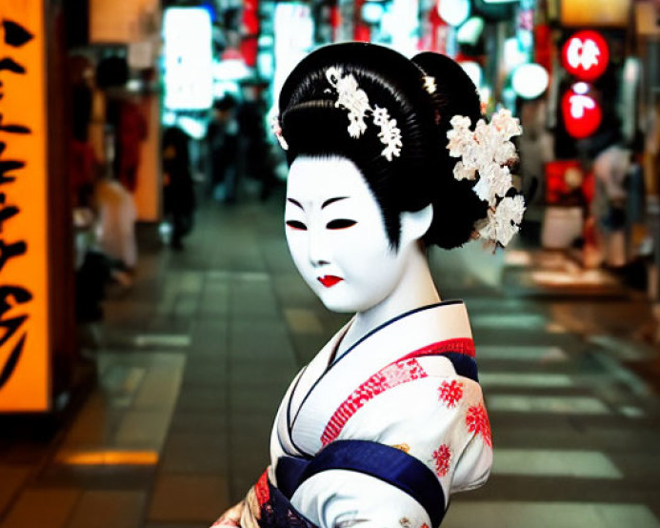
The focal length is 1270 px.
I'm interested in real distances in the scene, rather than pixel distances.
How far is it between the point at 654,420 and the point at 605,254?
796 centimetres

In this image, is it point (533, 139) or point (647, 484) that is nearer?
point (647, 484)

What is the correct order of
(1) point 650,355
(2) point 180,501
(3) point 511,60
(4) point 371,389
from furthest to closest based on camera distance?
(3) point 511,60 → (1) point 650,355 → (2) point 180,501 → (4) point 371,389

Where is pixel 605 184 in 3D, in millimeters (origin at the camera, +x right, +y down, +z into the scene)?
(3712, -1073, 17099)

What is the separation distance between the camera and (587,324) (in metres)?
14.5

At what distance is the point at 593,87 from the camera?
17.0 metres

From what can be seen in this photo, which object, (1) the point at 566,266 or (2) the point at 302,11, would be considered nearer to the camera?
(1) the point at 566,266

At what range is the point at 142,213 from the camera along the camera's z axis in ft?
82.3

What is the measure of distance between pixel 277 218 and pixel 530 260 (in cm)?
955

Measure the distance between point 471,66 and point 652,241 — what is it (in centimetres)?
1255

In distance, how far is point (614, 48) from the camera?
653 inches

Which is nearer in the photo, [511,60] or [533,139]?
[533,139]

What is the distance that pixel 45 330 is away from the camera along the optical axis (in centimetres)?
874

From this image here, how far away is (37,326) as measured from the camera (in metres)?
8.72

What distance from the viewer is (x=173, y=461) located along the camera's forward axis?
8.67m

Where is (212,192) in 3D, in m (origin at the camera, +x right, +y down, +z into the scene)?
(-3.32, -2.04, 35.82)

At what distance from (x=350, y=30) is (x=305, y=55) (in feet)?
92.1

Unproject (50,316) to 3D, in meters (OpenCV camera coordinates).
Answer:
(-1.94, 0.37, 8.75)

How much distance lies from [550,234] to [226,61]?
2390 centimetres

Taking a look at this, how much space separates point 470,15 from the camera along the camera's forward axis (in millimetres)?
27137

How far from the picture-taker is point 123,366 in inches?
473

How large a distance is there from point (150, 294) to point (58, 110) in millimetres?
7962

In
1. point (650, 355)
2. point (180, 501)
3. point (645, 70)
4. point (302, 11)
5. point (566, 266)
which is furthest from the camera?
point (302, 11)
